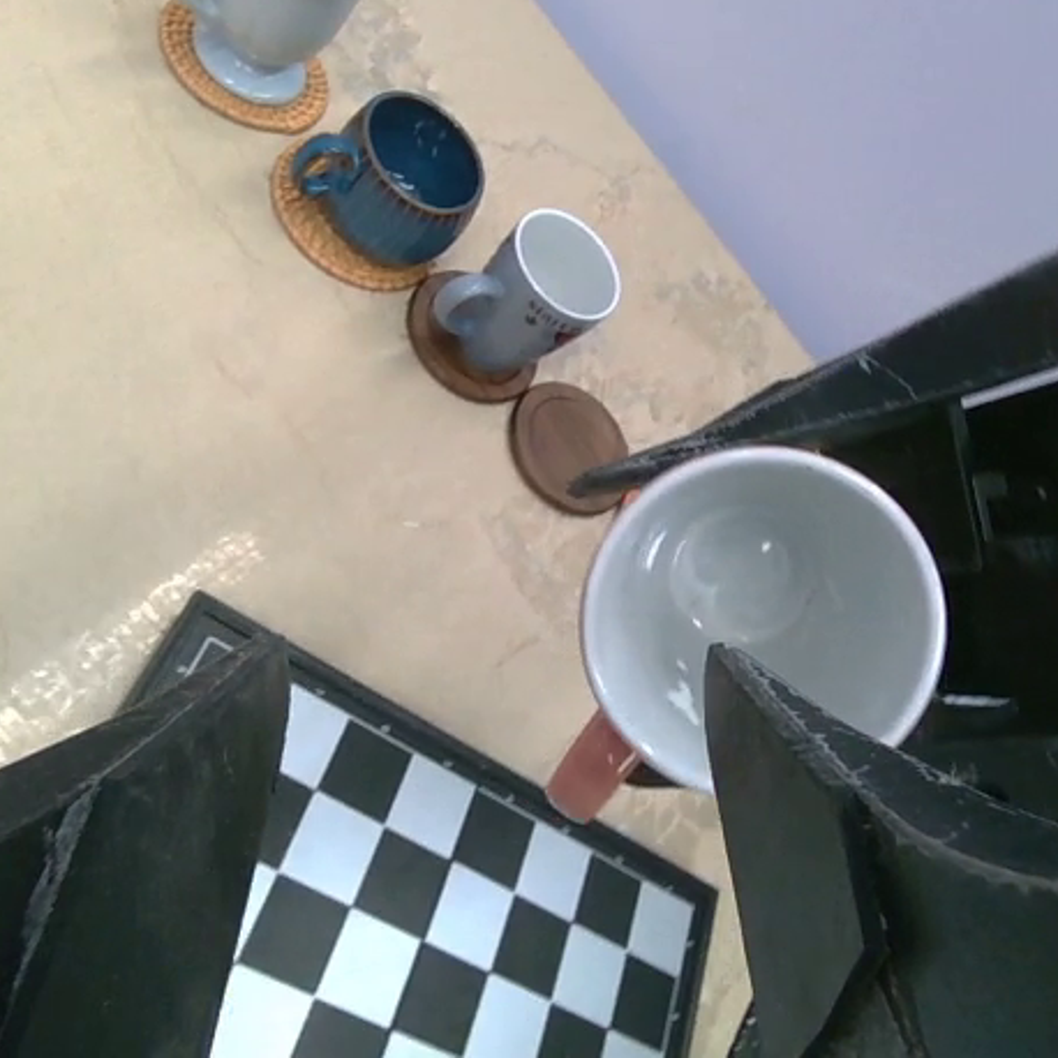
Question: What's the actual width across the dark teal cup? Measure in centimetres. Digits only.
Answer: 9.3

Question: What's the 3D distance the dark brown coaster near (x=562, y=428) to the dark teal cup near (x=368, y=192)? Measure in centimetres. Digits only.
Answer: 18.0

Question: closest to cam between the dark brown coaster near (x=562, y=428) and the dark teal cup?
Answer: dark teal cup

